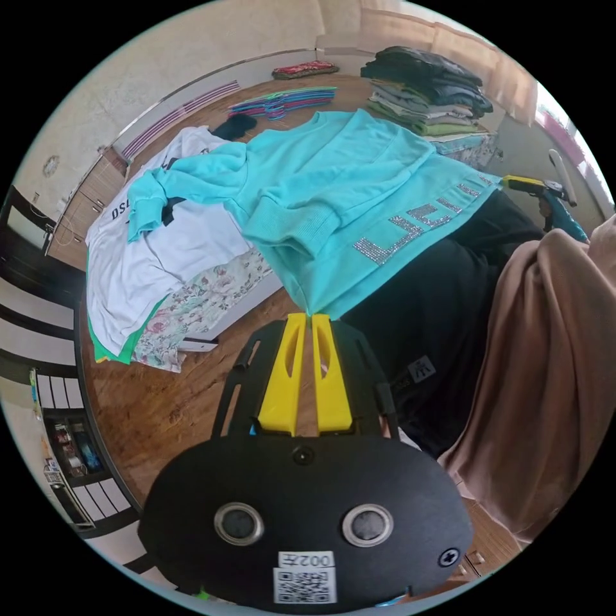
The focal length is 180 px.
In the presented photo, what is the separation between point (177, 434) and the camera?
3.106ft

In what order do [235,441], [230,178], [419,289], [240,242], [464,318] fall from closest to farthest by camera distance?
[235,441] < [464,318] < [419,289] < [230,178] < [240,242]

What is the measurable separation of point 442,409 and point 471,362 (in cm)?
6.4

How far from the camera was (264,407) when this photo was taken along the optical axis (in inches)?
2.58

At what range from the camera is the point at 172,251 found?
354 mm

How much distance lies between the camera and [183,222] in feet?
1.062

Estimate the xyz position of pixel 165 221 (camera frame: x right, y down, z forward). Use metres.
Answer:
(-0.351, -0.223, 0.316)

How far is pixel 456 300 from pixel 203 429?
1.433 meters

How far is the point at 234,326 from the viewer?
1.055m

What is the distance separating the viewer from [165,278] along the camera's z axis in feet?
1.196

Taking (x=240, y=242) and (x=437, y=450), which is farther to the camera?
(x=240, y=242)

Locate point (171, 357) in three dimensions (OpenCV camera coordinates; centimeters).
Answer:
(-65.6, 20.5, 67.9)

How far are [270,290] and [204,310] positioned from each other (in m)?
0.385

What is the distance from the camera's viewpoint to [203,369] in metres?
1.026

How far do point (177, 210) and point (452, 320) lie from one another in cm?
55.8

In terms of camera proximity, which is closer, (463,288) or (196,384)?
(463,288)

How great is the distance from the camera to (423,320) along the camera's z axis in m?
0.194

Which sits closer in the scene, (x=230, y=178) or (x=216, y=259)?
(x=230, y=178)

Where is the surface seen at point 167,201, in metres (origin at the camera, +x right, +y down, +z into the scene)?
(-0.368, -0.287, 0.317)

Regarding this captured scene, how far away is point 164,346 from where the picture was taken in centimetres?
61.3

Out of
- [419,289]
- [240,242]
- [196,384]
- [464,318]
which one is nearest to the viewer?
[464,318]

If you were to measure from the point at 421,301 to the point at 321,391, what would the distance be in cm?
19.0

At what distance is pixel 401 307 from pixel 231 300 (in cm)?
63.6
